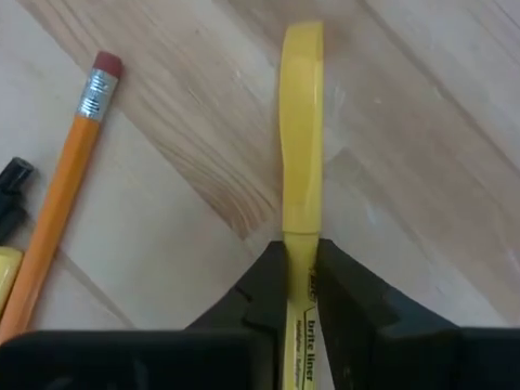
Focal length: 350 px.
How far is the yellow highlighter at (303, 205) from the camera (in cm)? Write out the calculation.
Actual size ~ 1.1 cm
Endpoints: (282, 205), (322, 205)
Apparent size = 322 - 282 = 40 px
Distance = focal length * actual size / apparent size = 350 * 1.1 / 40 = 9.6 cm
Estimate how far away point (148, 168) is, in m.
0.097
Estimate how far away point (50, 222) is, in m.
0.094
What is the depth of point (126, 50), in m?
0.094
